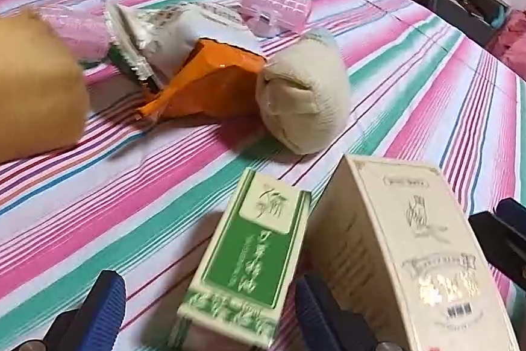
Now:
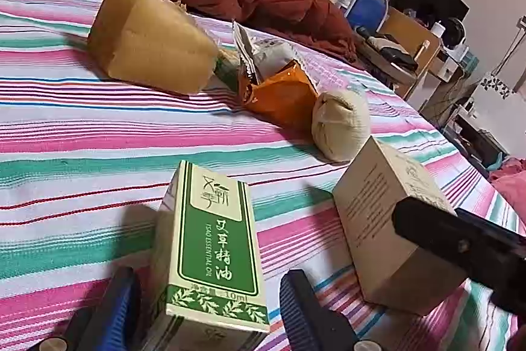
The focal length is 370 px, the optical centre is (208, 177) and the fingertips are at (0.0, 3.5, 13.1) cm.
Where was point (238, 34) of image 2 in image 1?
[118, 24]
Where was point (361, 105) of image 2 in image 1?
[326, 68]
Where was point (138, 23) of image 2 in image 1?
out of view
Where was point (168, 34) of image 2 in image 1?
out of view
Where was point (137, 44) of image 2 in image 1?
out of view
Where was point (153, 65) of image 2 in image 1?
[3, 133]
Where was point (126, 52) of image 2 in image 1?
out of view
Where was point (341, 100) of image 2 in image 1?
[291, 77]
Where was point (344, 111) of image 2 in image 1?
[300, 94]
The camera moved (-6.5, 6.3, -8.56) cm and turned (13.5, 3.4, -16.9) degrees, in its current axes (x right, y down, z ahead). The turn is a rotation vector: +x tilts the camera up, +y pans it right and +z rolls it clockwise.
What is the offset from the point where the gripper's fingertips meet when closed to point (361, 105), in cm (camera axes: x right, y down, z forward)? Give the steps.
Match in image 1: (326, 68)
Lens distortion: large, but it has little effect on this depth
Corrected for the turn = (326, 68) rotated by (-13.5, -3.4, 16.9) degrees = (312, 192)
Disparity in y = 192 − 105 = 87 px
Pixels from centre = 192 − 177 = 15 px
Depth = (focal length × move down − pixels from centre × move ahead) / disparity = (370 × 6.3 − 15 × (-8.56)) / 87 = (2331 − (-128.4)) / 87 = 2459.4 / 87 = 28.3 cm
Right of the camera ≈ 12.6 cm
Down from the camera ≈ -5.9 cm
From the fingertips = (right, down, depth) − fingertips = (12.6, -5.9, 28.3) − (0.0, 3.5, 13.1) = (12.6, -9.4, 15.2) cm
Would the fingertips close on that exact spot? no
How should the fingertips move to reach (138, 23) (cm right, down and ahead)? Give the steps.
Match in image 1: out of view, so can't triangulate
Depth by eye ≈ 22.0 cm
Right of the camera ≈ -4.5 cm
Down from the camera ≈ -9.8 cm
From the fingertips = (right, down, depth) − fingertips = (-4.5, -9.8, 22.0) − (0.0, 3.5, 13.1) = (-4.5, -13.3, 8.9) cm
Would the fingertips close on that exact spot? no
